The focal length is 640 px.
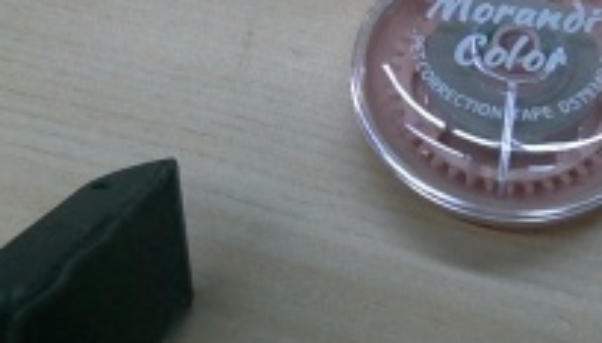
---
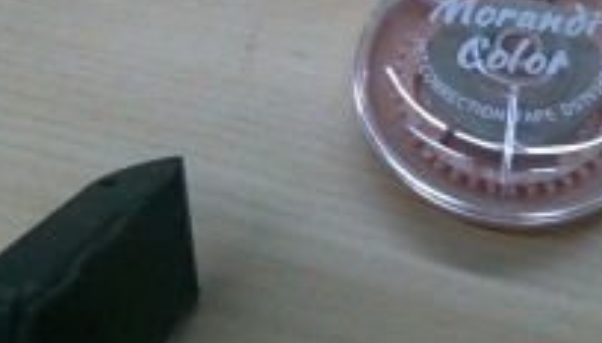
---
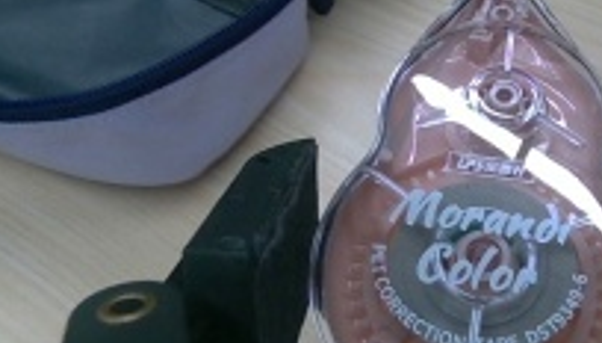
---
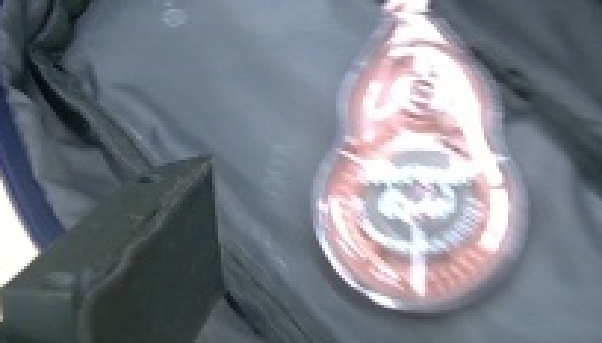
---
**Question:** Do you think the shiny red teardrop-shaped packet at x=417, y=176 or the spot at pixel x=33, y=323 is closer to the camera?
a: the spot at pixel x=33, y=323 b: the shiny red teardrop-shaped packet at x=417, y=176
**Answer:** a

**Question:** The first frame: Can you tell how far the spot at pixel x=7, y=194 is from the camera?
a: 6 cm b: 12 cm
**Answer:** b

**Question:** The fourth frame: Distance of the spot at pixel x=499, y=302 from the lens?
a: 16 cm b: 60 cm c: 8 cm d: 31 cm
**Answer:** a

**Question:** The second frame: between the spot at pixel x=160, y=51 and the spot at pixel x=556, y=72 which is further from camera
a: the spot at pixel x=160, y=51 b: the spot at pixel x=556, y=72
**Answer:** a

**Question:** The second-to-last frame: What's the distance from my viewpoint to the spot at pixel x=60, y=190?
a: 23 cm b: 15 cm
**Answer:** a

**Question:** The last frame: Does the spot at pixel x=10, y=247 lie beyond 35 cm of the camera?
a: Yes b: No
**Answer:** b

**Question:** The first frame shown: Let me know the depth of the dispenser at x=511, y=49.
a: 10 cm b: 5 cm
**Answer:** a

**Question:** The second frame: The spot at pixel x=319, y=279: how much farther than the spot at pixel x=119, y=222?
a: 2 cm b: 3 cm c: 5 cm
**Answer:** b

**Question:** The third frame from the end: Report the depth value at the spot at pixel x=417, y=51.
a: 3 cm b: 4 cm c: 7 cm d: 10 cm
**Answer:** d

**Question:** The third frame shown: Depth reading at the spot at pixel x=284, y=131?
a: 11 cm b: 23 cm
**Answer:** b

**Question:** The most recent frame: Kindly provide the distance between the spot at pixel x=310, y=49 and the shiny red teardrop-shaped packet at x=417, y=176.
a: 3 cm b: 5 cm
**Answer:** b

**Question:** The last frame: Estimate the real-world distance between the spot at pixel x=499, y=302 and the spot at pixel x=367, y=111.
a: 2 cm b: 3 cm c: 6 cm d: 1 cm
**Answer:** c

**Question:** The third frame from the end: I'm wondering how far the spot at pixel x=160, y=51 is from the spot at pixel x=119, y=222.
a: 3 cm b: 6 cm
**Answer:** b

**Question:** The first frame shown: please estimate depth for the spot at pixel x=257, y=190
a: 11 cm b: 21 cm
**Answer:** a

